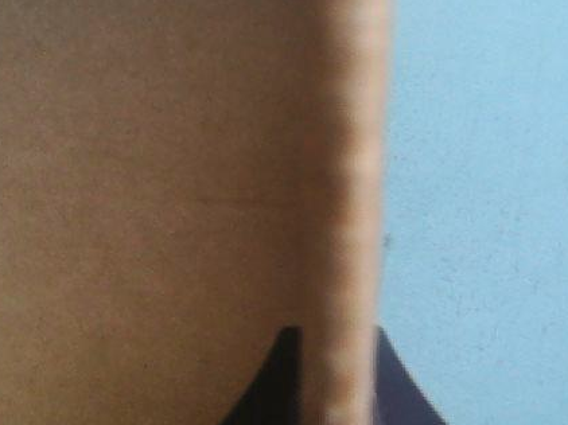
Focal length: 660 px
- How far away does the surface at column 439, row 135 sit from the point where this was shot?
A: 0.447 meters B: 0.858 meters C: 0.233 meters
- A
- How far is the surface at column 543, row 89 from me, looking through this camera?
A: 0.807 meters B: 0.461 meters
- B
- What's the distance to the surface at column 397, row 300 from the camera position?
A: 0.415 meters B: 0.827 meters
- A
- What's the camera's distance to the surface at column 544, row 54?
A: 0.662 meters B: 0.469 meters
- B
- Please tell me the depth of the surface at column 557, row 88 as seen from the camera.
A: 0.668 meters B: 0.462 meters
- B
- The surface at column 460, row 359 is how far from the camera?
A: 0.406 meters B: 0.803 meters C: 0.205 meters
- A
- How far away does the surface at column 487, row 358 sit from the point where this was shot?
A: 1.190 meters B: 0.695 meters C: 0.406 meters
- C
